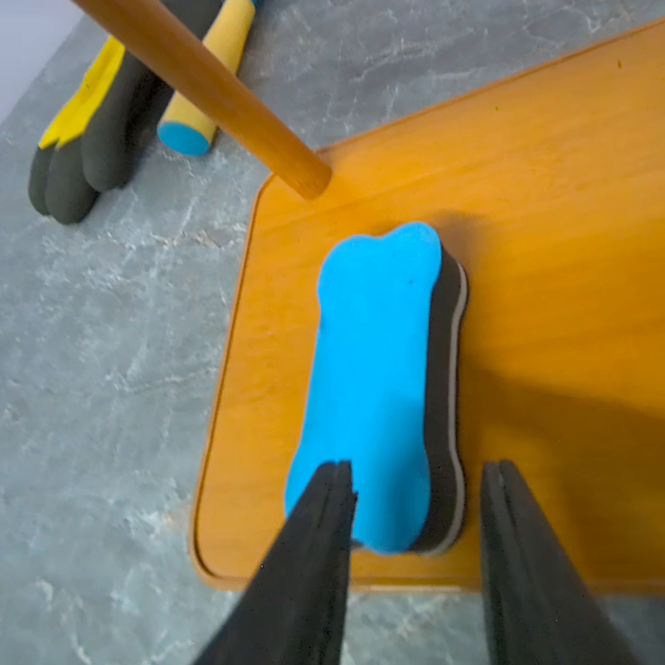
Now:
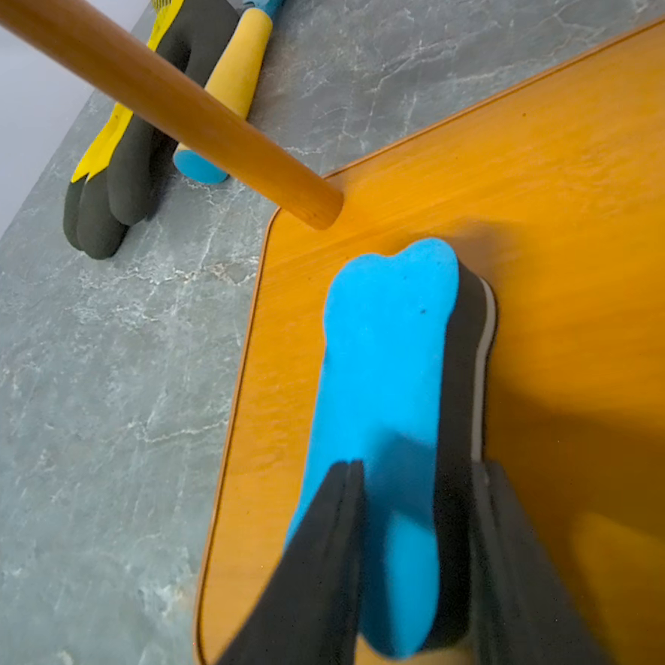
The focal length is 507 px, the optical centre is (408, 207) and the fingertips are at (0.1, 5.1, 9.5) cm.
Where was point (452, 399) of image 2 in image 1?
[435, 355]
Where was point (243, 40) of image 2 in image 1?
[227, 23]
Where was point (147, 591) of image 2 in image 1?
[133, 519]
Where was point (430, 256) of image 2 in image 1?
[416, 237]
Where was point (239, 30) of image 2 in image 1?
[223, 13]
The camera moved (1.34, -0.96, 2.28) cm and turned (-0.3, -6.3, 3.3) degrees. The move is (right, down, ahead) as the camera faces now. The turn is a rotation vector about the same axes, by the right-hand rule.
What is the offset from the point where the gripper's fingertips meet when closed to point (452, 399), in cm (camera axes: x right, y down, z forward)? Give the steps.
In image 1: (435, 355)
Lens distortion: small
With the camera's turn undone = (435, 355) rotated by (0.3, 6.3, -3.3) degrees = (500, 351)
Shift in x = 500 − 452 = 48 px
Pixels from centre = 500 − 408 = 92 px
Depth = (focal length × move right − pixels from centre × move ahead) ÷ shift = (507 × 1.34 − 92 × 2.28) ÷ 48 = (679.38 − 209.76) ÷ 48 = 469.62 ÷ 48 = 9.8 cm
Right of the camera ≈ 0.8 cm
Down from the camera ≈ 3.4 cm
Offset = (right, down, depth) − fingertips = (0.8, 3.4, 9.8) − (0.1, 5.1, 9.5) = (0.7, -1.7, 0.3) cm
Between the fingers? maybe
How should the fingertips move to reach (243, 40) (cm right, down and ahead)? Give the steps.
In image 1: (227, 23)
Lens distortion: small
With the camera's turn undone = (227, 23) rotated by (0.3, 6.3, -3.3) degrees = (278, 35)
Shift in x = 278 − 243 = 35 px
Pixels from centre = 278 − 408 = -130 px
Depth = (focal length × move right − pixels from centre × move ahead) ÷ shift = (507 × 1.34 − (-130) × 2.28) ÷ 35 = (679.38 − (-296.4)) ÷ 35 = 975.78 ÷ 35 = 27.9 cm
Right of the camera ≈ -9.1 cm
Down from the camera ≈ -8.6 cm
Offset = (right, down, depth) − fingertips = (-9.1, -8.6, 27.9) − (0.1, 5.1, 9.5) = (-9.2, -13.7, 18.4) cm
Between the fingers? no
